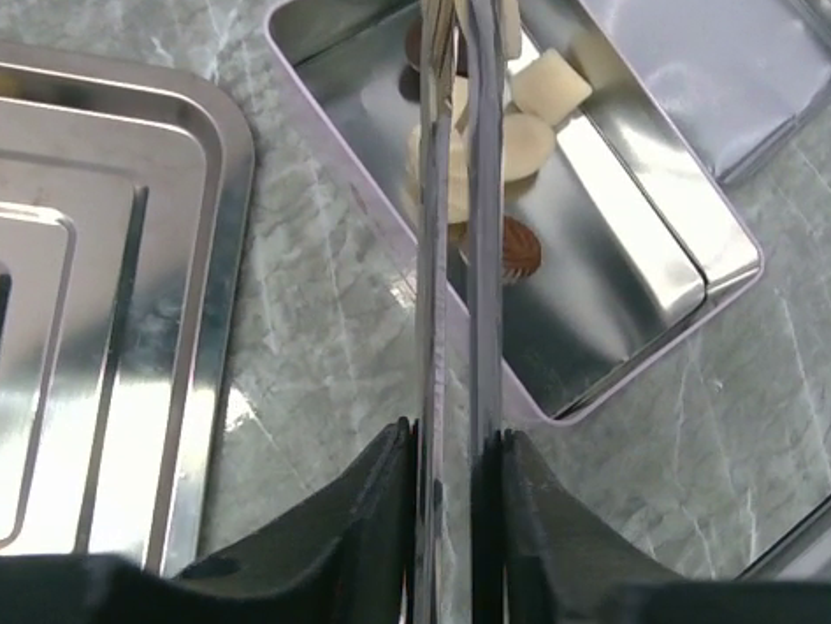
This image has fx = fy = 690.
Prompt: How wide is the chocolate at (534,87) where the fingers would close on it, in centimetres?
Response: 3 cm

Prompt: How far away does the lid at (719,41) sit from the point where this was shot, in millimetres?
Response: 341 mm

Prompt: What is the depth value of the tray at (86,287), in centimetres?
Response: 27 cm

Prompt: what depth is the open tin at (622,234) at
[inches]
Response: 12 in

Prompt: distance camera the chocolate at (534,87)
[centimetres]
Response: 30 cm

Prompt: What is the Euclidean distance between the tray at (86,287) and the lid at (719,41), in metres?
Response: 0.31 m

